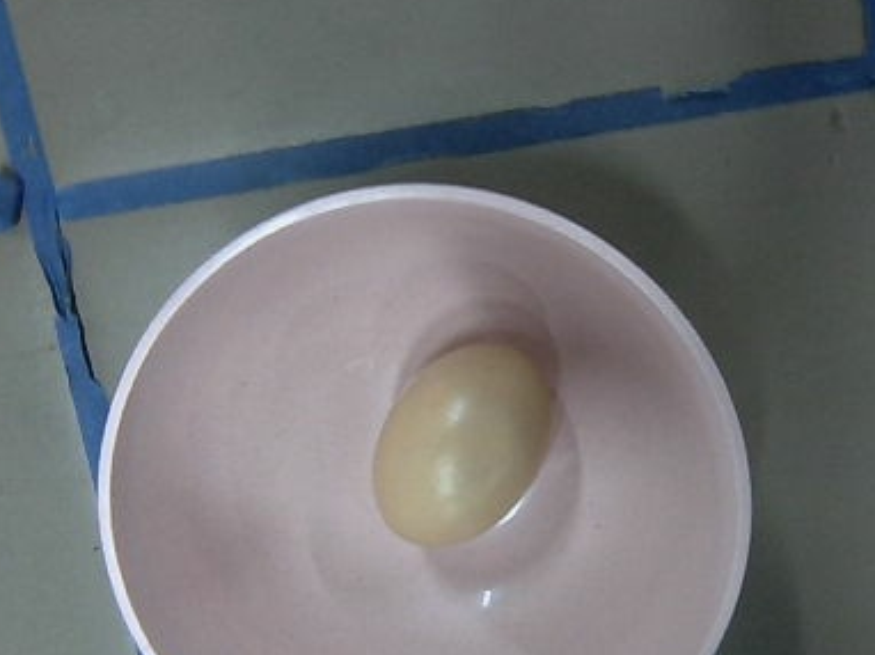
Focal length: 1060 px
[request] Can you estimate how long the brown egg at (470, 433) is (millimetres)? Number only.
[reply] 59
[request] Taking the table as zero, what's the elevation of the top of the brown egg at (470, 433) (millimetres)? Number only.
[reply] 37
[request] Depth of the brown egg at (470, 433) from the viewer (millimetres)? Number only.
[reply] 276
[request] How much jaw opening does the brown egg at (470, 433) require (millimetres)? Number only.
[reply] 41
